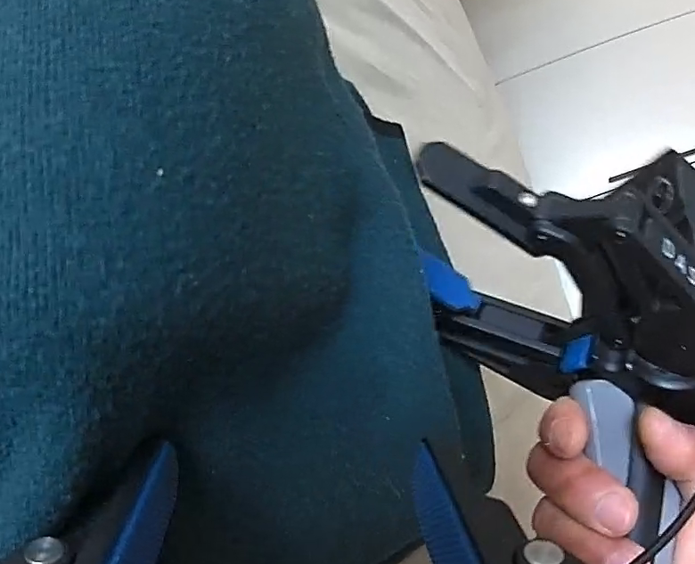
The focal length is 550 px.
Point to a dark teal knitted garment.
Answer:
(148, 187)

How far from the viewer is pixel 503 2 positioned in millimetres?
1805

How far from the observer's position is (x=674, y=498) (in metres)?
0.197

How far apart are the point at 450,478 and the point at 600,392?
0.457 ft

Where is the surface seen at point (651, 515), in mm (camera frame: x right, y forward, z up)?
(134, 193, -98)

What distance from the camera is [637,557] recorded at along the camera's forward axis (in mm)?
167

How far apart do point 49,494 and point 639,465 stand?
217mm

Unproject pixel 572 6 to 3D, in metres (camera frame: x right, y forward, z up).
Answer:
(0.833, 1.673, 0.990)

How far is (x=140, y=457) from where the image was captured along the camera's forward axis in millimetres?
103

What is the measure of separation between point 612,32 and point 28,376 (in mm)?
2013

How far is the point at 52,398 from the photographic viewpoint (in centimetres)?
9.1

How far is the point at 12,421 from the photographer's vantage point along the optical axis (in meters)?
0.089

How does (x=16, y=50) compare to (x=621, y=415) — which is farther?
(x=621, y=415)

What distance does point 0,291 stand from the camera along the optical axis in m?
0.087

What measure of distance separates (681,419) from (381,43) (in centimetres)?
43.3

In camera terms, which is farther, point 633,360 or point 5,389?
point 633,360

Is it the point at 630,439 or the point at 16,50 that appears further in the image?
the point at 630,439

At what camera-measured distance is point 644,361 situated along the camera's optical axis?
20.3 cm
